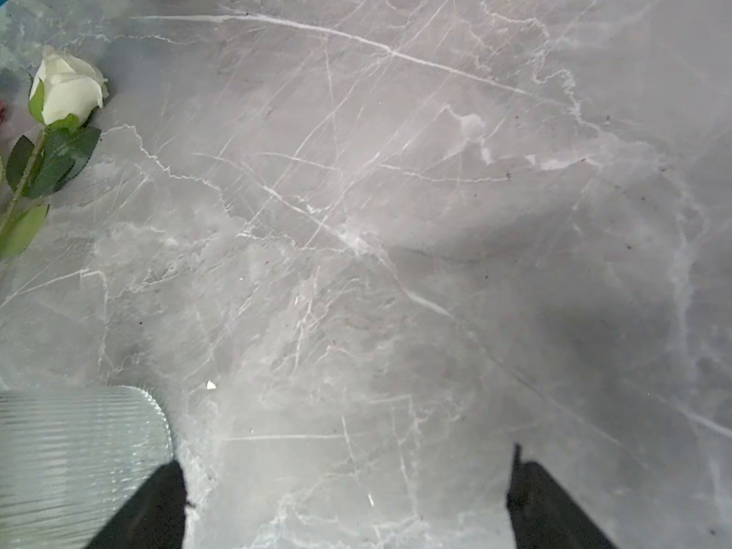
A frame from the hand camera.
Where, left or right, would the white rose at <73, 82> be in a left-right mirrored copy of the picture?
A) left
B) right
B)
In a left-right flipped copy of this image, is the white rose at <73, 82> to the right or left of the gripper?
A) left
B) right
B)
